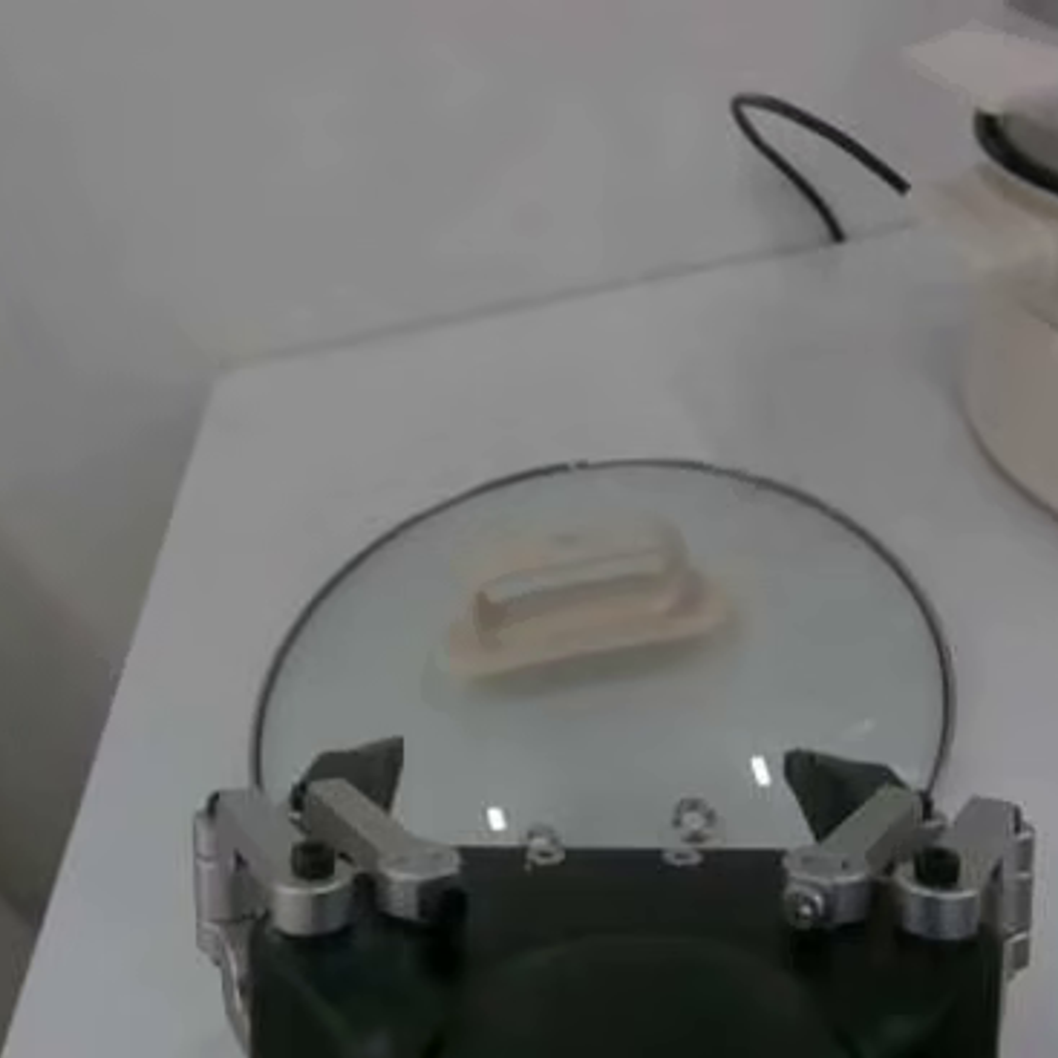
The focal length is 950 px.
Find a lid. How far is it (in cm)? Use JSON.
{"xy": [629, 624], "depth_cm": 36.6}
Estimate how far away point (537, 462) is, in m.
0.520
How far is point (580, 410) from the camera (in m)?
0.556
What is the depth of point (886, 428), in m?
0.501
